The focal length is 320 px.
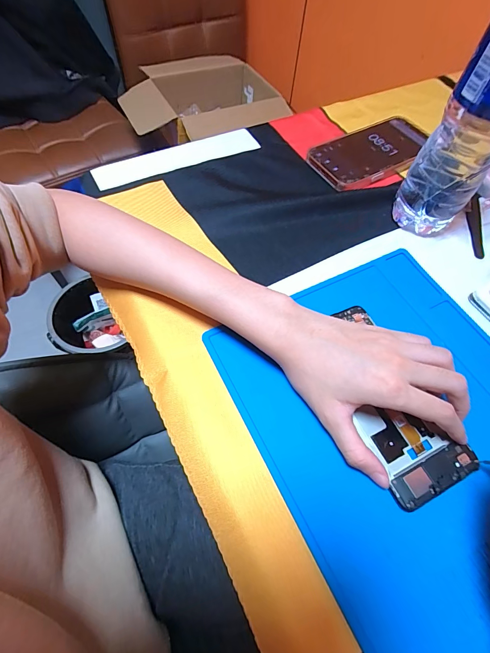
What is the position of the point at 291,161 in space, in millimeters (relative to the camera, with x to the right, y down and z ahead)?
(58, -205, 401)

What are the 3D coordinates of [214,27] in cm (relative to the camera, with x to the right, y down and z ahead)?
(-9.5, -93.0, 100.8)

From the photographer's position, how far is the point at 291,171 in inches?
15.27

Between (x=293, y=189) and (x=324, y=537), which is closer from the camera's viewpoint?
(x=324, y=537)

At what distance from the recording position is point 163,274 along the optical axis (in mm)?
254

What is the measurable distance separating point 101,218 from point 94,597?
33.8 cm

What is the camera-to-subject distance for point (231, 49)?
42.33 inches

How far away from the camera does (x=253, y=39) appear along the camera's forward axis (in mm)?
1064

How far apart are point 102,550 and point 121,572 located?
29mm

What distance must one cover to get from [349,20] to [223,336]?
1.494m

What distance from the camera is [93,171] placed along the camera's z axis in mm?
384

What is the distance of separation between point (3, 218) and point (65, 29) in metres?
1.121

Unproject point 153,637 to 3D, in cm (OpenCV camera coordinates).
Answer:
(-8.6, 29.2, 30.4)

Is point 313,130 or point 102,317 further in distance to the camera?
point 102,317

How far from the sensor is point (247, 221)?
33.9 centimetres

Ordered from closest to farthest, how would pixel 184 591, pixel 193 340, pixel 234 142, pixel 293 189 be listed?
pixel 193 340, pixel 184 591, pixel 293 189, pixel 234 142

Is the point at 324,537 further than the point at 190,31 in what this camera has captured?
No

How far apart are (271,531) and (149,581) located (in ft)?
0.632

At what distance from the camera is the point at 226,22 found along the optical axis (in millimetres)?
1009

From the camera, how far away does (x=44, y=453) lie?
310mm

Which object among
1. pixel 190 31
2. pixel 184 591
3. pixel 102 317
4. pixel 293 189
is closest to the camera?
pixel 184 591

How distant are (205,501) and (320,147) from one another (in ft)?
1.328

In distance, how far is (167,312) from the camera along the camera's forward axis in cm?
28.8
